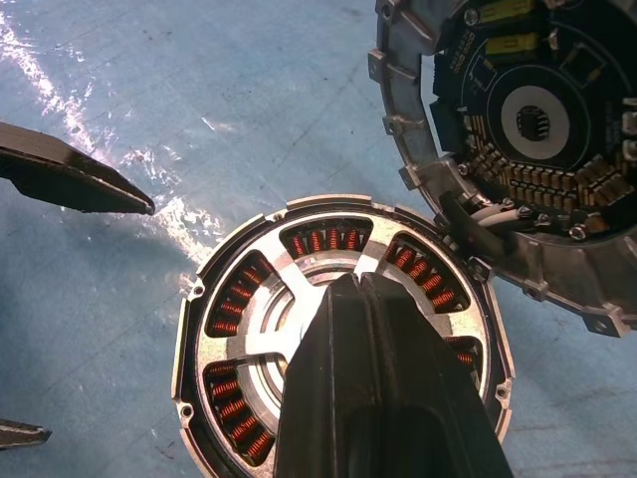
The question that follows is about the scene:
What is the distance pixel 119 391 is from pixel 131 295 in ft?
0.123

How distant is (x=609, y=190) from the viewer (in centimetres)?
7.8

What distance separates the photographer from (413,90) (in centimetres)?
10.9

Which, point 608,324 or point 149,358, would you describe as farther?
point 149,358

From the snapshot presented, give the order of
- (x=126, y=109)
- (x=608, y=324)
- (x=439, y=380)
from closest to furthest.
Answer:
(x=439, y=380) → (x=608, y=324) → (x=126, y=109)

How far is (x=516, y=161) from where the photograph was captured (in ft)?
0.308

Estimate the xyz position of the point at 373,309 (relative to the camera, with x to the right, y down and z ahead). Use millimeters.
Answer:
(11, 13, 76)

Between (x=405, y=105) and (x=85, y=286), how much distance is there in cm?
14.3

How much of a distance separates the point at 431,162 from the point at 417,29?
0.127 ft

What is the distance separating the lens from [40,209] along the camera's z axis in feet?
0.589

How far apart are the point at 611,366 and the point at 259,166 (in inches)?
6.45

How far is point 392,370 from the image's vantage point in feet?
0.204

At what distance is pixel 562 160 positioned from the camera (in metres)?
0.083

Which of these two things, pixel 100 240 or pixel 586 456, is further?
pixel 100 240

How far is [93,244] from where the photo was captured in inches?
6.73

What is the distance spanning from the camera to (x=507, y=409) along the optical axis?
0.109m

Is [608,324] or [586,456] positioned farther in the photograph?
[586,456]

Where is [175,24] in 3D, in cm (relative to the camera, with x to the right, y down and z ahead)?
(-8.5, -13.2, 23.8)

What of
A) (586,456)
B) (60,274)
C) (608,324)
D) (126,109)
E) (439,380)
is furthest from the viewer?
(126,109)

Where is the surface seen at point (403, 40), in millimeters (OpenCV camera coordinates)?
(22, -50, 98)

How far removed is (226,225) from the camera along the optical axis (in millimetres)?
175

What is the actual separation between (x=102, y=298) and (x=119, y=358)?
0.088 ft

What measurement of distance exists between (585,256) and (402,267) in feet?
0.159
